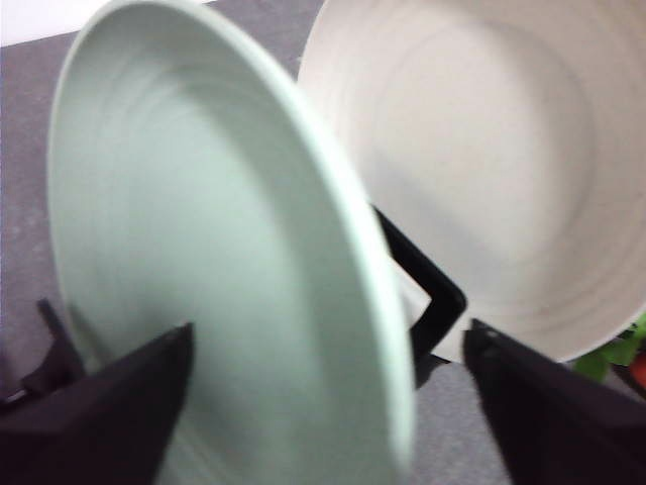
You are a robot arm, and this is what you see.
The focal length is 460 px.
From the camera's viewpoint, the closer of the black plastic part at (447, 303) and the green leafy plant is the black plastic part.
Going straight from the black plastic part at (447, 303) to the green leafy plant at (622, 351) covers 124 millimetres.
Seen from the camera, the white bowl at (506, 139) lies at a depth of 226 millimetres.
